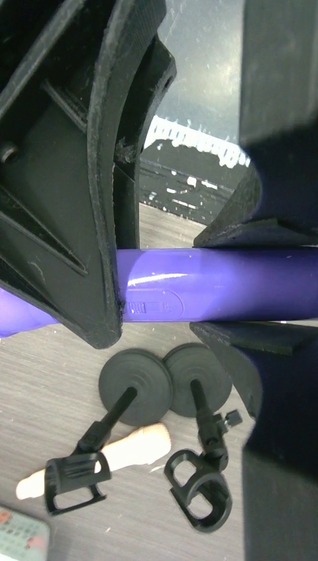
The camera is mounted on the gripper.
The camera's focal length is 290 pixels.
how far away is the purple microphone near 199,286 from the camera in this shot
The camera is 11.4 cm from the purple microphone near 199,286.

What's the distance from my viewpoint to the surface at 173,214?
Maybe 43.0 cm.

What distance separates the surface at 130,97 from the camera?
The camera is 12.1 cm from the surface at 130,97.

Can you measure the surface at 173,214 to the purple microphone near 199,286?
About 33.2 cm, straight-line.

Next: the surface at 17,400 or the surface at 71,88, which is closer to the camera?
The surface at 71,88, I think.

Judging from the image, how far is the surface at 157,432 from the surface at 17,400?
roughly 21.8 cm

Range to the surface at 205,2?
Looks like 42.1 cm.

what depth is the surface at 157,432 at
Depth: 40.2 cm.

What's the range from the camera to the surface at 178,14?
Estimated at 42.3 cm.

